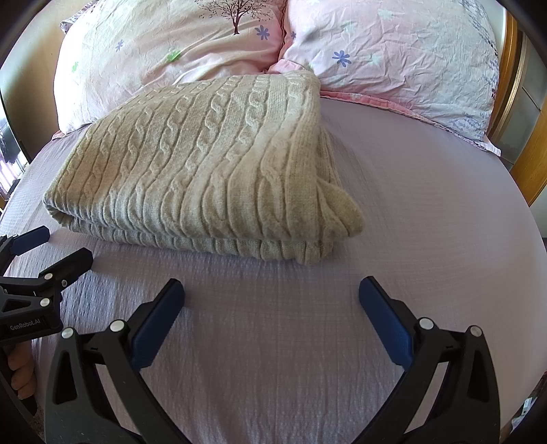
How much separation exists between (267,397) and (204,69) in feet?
1.117

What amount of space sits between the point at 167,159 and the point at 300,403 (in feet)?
0.495

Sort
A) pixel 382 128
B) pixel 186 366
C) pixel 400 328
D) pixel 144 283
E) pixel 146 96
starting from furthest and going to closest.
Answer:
pixel 382 128
pixel 146 96
pixel 144 283
pixel 186 366
pixel 400 328

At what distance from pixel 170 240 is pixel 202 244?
2.1 cm

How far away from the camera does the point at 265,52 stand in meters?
0.231

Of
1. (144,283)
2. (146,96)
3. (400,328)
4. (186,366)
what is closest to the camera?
(400,328)

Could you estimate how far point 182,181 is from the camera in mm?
96

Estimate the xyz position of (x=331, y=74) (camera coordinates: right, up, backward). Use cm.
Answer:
(8.2, 20.9, -22.7)

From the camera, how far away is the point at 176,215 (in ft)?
0.299

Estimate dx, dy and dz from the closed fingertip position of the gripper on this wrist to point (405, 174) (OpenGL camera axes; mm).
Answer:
(127, 86, -39)

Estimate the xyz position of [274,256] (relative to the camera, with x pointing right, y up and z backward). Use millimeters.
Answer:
(1, -17, -114)

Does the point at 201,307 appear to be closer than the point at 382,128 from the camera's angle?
Yes

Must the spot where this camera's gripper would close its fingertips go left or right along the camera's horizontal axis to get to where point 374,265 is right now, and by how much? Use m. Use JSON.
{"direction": "right", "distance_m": 0.063}

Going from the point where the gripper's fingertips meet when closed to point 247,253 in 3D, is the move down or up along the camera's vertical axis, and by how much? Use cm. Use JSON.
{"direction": "up", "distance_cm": 2.1}

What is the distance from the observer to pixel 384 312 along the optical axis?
0.080 metres

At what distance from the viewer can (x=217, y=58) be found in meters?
0.210

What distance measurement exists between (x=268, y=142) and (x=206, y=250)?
6.8 cm

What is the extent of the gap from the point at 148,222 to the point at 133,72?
0.291 metres

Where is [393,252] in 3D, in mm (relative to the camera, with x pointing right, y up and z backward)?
(81, -18, -123)

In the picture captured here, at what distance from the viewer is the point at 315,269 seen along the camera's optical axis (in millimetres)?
120

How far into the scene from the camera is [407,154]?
7.47 inches

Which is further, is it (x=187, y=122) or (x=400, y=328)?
(x=187, y=122)

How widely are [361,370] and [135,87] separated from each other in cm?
41.3

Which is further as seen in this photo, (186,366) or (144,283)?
(144,283)

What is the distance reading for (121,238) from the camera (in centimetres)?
11.8

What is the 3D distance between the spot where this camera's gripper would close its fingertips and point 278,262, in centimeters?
1.6

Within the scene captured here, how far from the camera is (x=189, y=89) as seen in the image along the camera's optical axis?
13.5 centimetres
